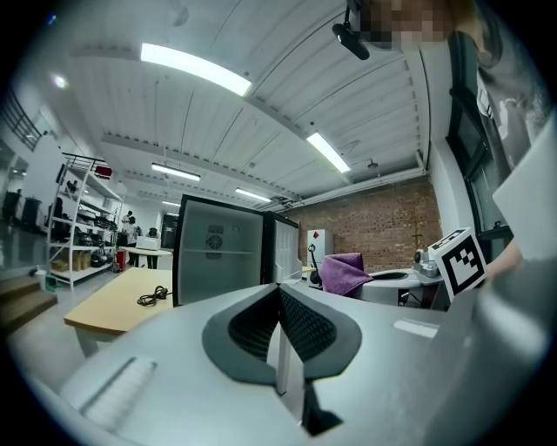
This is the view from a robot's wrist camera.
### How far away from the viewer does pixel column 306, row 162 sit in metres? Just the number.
2.69

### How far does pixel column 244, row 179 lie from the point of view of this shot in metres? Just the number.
3.32

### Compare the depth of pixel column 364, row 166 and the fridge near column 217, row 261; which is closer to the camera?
fridge near column 217, row 261

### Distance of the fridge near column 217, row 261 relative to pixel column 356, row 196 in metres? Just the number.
3.61

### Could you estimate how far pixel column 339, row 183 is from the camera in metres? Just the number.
3.49

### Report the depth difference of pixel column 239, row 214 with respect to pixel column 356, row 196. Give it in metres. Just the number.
-2.56

